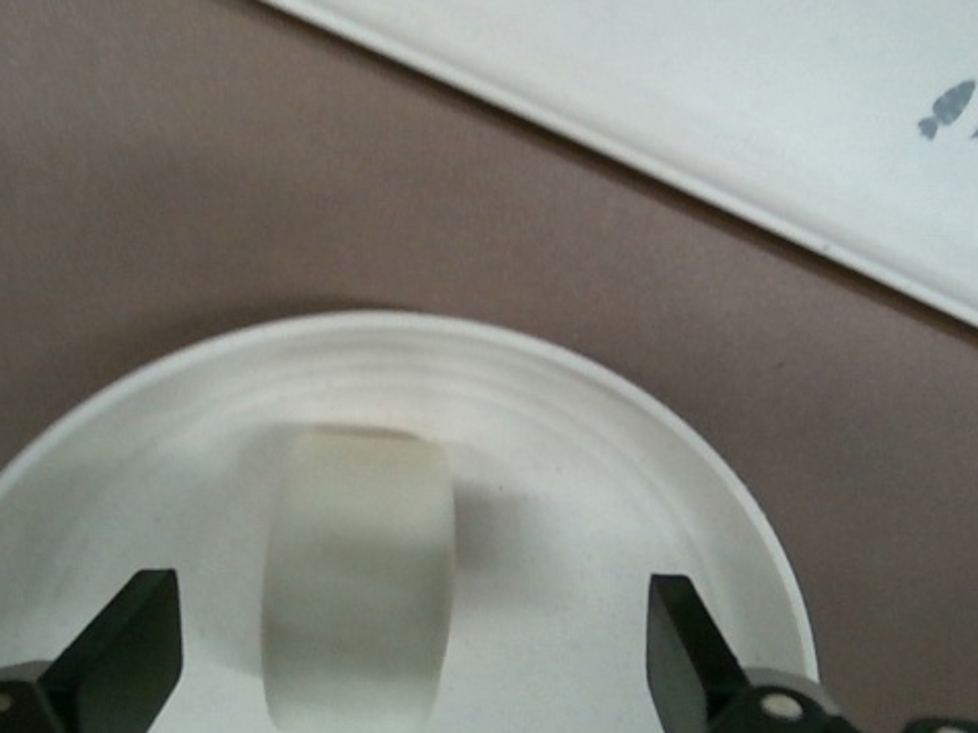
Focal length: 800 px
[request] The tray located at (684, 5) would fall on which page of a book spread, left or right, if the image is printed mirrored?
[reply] left
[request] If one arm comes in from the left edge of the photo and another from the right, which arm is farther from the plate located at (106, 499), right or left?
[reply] right
